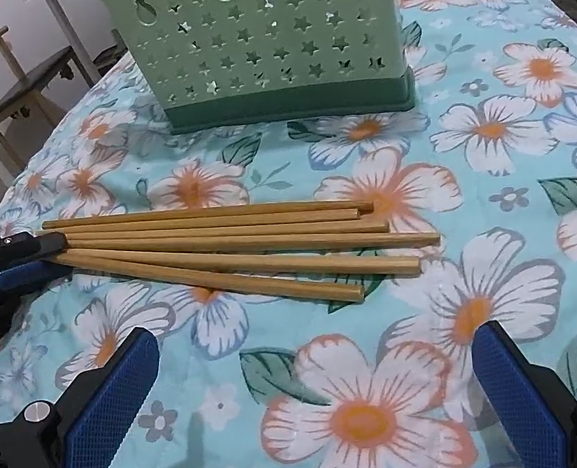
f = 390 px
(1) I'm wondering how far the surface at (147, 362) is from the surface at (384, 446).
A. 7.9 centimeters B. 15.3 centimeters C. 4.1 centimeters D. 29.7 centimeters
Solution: A. 7.9 centimeters
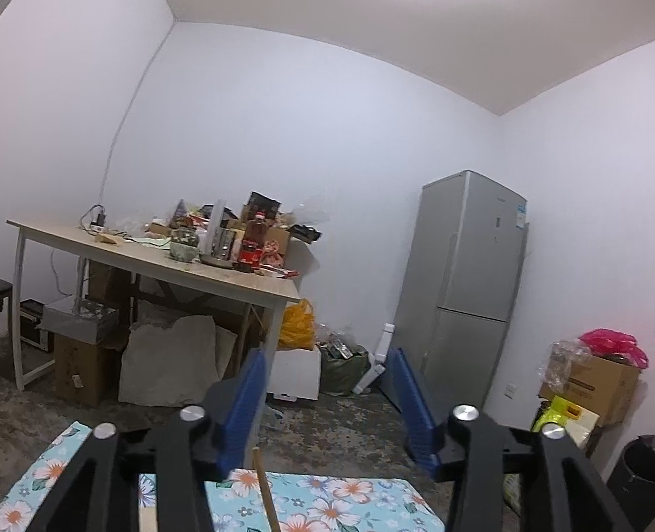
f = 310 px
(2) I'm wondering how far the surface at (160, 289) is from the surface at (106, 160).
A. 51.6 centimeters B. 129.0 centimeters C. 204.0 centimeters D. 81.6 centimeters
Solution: B. 129.0 centimeters
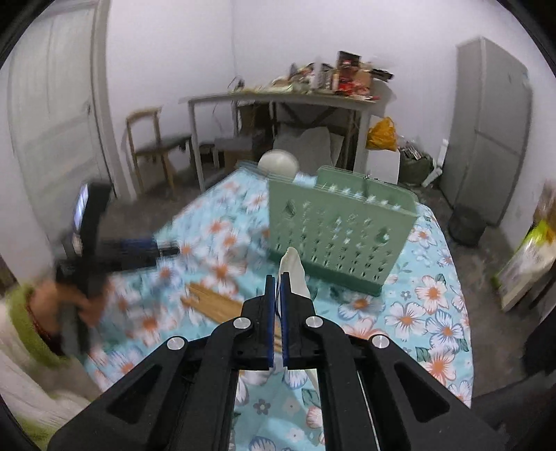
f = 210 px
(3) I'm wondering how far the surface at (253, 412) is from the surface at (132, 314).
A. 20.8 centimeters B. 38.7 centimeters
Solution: A. 20.8 centimeters
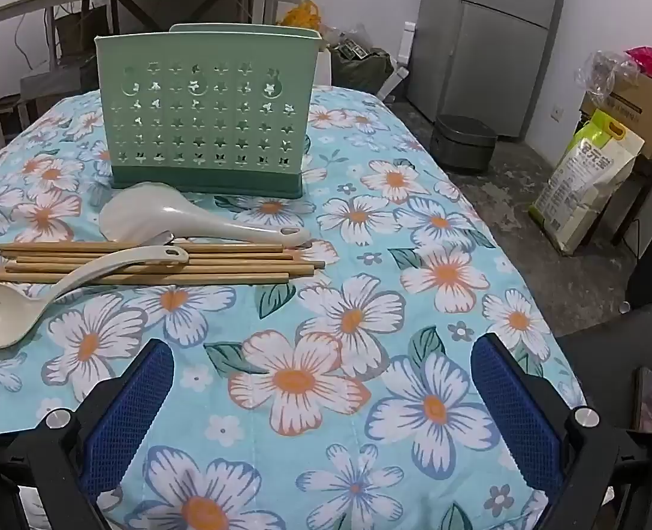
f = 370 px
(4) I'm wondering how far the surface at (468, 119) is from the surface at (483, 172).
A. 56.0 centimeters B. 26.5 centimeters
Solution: B. 26.5 centimeters
